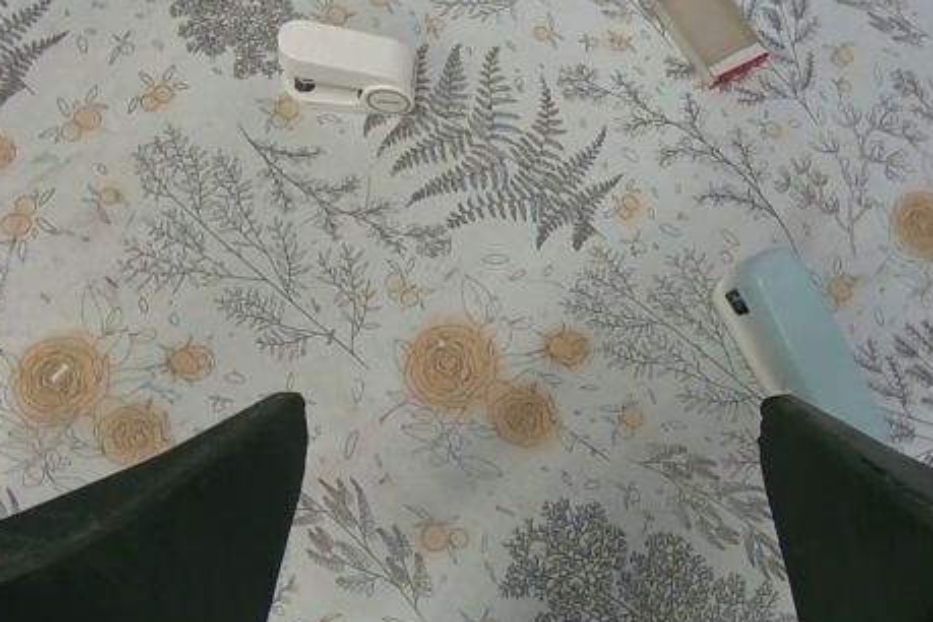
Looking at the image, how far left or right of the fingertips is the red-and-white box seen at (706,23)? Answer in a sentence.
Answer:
The sideways correction needed to align the end effector with the red-and-white box seen at (706,23) is 0.094 m right.
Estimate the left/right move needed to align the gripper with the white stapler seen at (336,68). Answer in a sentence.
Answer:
Relative to the jaws, the side-to-side position of the white stapler seen at (336,68) is 0.093 m left.
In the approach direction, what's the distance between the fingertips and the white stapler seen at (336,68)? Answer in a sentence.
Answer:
Projected onto the approach axis, the distance from the fingertips to the white stapler seen at (336,68) comes to 0.243 m.
